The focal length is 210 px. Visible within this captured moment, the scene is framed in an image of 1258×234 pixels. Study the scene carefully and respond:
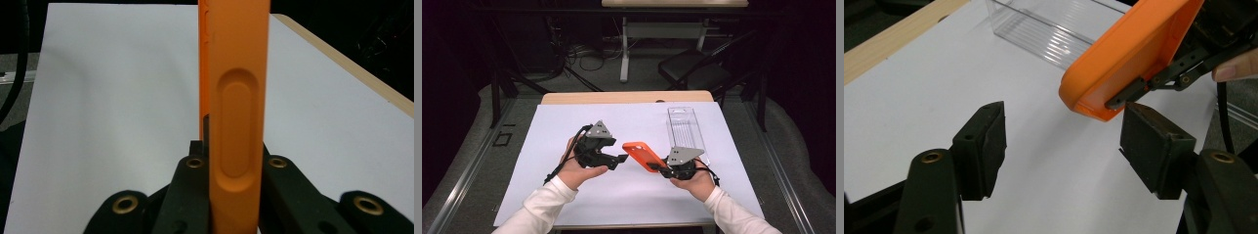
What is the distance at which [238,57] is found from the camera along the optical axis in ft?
0.151

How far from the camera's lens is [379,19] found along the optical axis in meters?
1.392

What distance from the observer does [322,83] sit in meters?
0.355

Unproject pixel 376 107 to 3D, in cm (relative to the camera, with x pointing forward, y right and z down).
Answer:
(32.9, 26.6, -1.5)

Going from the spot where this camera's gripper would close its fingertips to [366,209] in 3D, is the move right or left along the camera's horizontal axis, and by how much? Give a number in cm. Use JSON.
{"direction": "right", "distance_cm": 3.2}

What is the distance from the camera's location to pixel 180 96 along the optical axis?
0.920 ft

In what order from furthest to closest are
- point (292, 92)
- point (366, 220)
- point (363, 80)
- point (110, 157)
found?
point (363, 80), point (292, 92), point (110, 157), point (366, 220)

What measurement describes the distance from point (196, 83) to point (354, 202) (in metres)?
0.264

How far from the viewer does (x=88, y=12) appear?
408mm

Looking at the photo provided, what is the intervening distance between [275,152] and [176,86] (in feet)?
0.506

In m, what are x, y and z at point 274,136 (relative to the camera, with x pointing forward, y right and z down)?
(0.255, 0.082, 0.023)

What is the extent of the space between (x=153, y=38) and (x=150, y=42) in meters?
0.015

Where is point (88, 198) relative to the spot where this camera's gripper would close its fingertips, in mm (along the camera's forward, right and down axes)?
(64, -108, 62)

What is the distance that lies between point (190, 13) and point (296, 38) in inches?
9.45

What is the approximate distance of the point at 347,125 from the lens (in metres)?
0.289

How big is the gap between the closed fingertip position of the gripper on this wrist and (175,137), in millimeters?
129

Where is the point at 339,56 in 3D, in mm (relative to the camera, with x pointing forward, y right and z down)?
(484, 305, -139)

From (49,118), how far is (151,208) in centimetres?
22.5

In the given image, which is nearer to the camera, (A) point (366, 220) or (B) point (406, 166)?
(A) point (366, 220)

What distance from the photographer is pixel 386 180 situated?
0.233 m

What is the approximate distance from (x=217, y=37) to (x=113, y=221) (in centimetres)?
5.0

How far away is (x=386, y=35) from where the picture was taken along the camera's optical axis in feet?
5.055

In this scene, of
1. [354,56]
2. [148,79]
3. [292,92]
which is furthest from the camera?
[354,56]

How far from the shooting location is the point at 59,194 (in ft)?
0.573

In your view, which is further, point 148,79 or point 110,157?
point 148,79

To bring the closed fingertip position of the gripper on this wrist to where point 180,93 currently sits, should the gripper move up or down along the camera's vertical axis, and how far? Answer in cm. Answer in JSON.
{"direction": "up", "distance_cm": 3.8}

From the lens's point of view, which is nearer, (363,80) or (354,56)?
(363,80)
